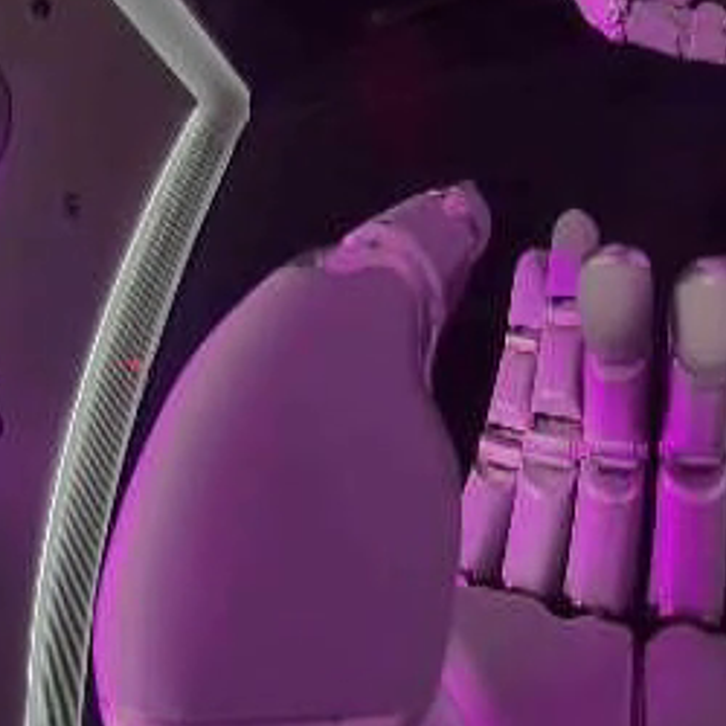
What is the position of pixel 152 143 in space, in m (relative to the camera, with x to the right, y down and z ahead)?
(-0.729, -0.580, 1.163)

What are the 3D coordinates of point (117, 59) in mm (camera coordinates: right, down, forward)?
(-867, -806, 1059)

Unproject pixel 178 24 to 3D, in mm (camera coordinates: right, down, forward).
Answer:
(-700, -957, 1147)

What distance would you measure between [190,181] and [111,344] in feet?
1.646

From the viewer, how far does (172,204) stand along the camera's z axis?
3.899 ft

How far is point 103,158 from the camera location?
1.049m

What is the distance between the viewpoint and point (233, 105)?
4.404ft

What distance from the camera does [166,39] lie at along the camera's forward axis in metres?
1.148

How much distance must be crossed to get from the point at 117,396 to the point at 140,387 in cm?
7.4

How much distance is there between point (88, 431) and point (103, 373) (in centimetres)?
13.9

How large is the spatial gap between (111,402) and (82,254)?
14.22 inches

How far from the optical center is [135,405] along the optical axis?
1078mm

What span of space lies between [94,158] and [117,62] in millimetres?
299

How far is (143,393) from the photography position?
1099 mm

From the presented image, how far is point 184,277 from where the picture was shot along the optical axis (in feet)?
3.977

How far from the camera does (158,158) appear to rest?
1.180 metres

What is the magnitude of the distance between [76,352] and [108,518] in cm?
38.6

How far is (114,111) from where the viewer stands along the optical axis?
1069 mm
